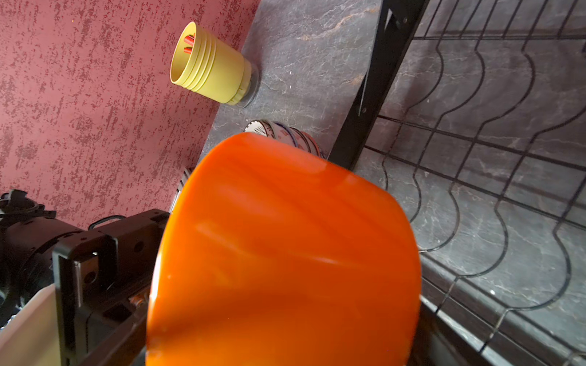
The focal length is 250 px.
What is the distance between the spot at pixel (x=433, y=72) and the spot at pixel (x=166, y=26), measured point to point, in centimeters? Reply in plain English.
Going straight from the spot at pixel (x=433, y=72) to the spot at pixel (x=166, y=26) covers 58.8 centimeters.

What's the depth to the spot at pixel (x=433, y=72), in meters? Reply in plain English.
The distance from the camera to the spot at pixel (x=433, y=72) is 0.269 meters.

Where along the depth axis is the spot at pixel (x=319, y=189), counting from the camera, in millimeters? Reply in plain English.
The camera sees the spot at pixel (x=319, y=189) at a depth of 83 millimeters.

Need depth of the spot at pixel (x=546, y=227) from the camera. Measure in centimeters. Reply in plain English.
In camera coordinates, the spot at pixel (x=546, y=227) has a depth of 20.8 centimeters.

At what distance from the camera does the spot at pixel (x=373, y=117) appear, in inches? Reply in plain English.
The spot at pixel (x=373, y=117) appears at a camera distance of 11.5 inches.

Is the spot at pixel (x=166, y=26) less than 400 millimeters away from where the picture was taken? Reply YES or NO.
NO

